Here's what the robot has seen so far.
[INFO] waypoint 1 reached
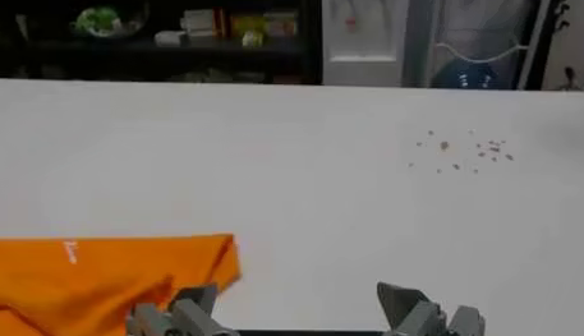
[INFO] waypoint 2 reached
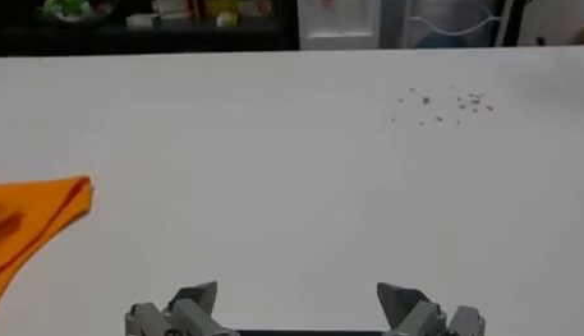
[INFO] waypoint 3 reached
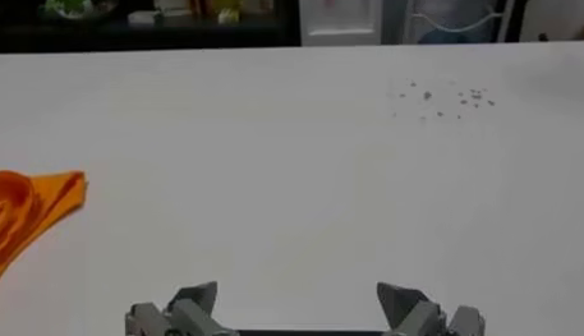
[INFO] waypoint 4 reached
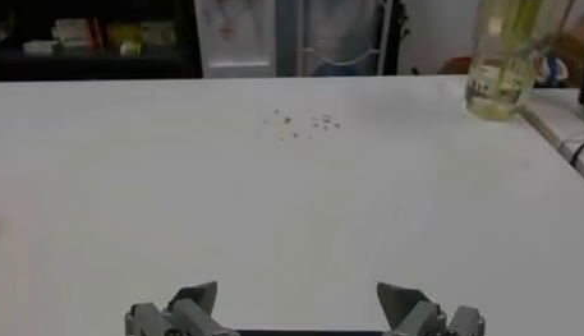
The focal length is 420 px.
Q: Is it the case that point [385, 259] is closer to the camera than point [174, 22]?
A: Yes.
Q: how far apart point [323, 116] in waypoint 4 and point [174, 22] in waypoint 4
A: 1.474 meters.
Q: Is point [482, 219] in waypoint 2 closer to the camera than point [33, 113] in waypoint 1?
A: Yes.
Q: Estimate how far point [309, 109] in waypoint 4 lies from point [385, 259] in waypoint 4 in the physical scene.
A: 0.303 meters.
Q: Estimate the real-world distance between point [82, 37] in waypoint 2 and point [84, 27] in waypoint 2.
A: 0.057 meters.
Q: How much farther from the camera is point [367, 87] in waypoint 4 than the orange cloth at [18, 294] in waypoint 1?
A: 0.346 meters.
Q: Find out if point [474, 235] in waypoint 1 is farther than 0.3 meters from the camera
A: Yes.
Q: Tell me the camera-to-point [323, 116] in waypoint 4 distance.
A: 0.602 meters.
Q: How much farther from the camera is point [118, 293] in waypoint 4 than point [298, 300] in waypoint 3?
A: 0.048 meters.
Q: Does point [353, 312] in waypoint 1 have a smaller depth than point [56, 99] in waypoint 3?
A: Yes.
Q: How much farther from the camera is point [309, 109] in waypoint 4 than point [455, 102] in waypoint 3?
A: 0.131 meters.
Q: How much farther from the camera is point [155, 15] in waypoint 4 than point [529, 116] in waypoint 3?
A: 1.445 meters.
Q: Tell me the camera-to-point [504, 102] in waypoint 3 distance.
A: 0.481 meters.
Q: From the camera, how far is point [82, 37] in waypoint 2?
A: 1.824 meters.
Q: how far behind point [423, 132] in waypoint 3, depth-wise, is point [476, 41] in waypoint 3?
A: 1.175 meters.
